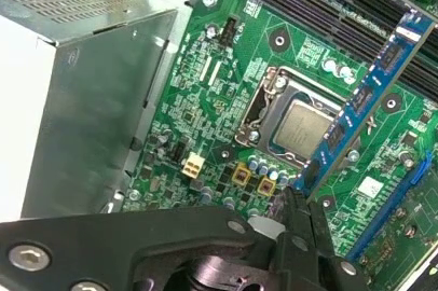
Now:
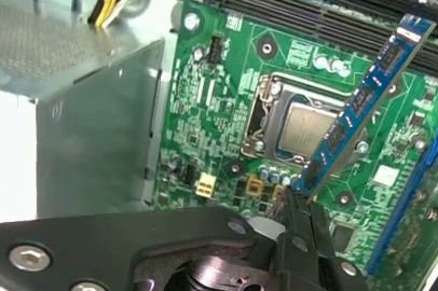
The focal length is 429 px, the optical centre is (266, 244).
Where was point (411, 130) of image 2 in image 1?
[402, 148]
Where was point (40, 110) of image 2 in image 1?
[59, 53]
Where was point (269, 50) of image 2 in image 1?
[281, 43]
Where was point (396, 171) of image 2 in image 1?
[380, 185]
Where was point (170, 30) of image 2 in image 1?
[186, 2]
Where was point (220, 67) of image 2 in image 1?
[230, 50]
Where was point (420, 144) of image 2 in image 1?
[408, 163]
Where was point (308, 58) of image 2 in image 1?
[317, 59]
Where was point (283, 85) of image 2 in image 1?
[288, 80]
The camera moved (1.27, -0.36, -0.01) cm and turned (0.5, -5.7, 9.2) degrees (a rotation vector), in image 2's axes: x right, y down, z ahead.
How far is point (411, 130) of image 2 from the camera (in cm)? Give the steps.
Same point in image 1: (402, 148)
Lens distortion: small
Without the rotation = (402, 148) rotated by (-0.5, 5.7, -9.2) degrees = (432, 124)
Disparity in x = 432 - 411 = 21 px
Pixels from centre = 432 - 266 = 166 px
Depth = (focal length * move right - pixels from centre * move ahead) / disparity = (429 * 1.27 - 166 * (-0.01)) / 21 = (544.83 - (-1.66)) / 21 = 546.49 / 21 = 26.0 cm
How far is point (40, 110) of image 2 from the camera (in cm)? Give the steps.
Same point in image 1: (59, 53)
Lens distortion: small
Without the rotation = (59, 53) rotated by (-0.5, 5.7, -9.2) degrees = (84, 96)
Disparity in x = 84 - 40 = 44 px
Pixels from centre = 84 - 266 = -182 px
Depth = (focal length * move right - pixels from centre * move ahead) / disparity = (429 * 1.27 - (-182) * (-0.01)) / 44 = (544.83 - 1.82) / 44 = 543.01 / 44 = 12.3 cm
